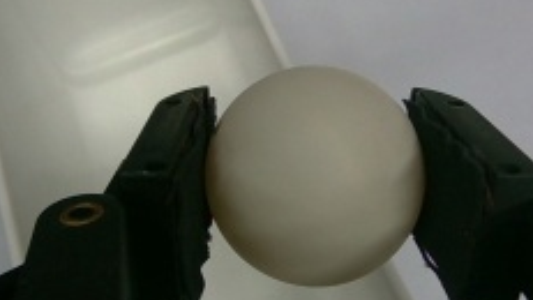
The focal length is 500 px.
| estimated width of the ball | 1.5 in |
